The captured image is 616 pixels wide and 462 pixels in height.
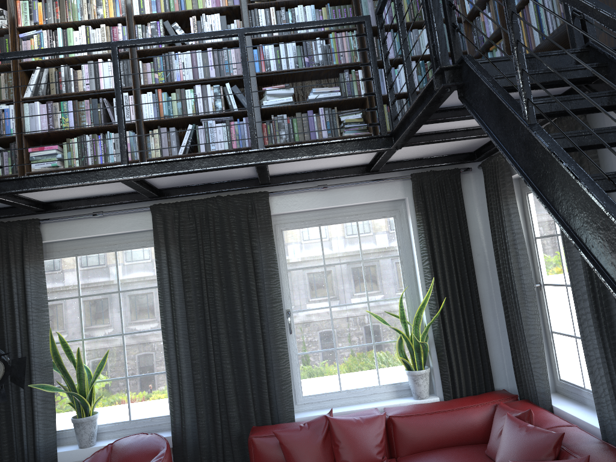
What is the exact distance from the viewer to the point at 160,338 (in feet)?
14.2

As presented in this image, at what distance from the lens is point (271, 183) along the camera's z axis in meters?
4.30

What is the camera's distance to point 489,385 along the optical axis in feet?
13.5

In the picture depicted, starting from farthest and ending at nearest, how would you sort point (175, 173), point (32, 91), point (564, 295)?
point (32, 91) > point (564, 295) > point (175, 173)

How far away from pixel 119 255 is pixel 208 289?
33.2 inches

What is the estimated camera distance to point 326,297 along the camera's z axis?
4.41 meters

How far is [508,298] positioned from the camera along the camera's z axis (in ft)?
12.9

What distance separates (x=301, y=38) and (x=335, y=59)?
1.12ft

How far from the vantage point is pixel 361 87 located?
422cm

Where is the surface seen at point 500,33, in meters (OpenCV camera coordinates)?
(1.18, -1.08, 3.27)

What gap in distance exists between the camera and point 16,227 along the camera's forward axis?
13.6 feet

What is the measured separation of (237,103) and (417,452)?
299 centimetres

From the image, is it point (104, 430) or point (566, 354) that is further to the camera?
point (104, 430)

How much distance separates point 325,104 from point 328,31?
1.91 feet

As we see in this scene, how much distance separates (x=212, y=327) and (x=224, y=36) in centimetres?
215

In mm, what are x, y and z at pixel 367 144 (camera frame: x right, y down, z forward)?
(391, -428, 3479)

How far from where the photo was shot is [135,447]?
368cm

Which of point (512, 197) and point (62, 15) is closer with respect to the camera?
point (512, 197)

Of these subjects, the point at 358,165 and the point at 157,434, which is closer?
the point at 157,434

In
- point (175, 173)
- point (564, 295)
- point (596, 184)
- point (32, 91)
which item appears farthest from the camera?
point (32, 91)

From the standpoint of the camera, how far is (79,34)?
417cm

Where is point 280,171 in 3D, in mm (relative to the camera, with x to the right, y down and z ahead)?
(-218, -300, 4152)

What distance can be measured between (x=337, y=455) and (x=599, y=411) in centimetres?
161
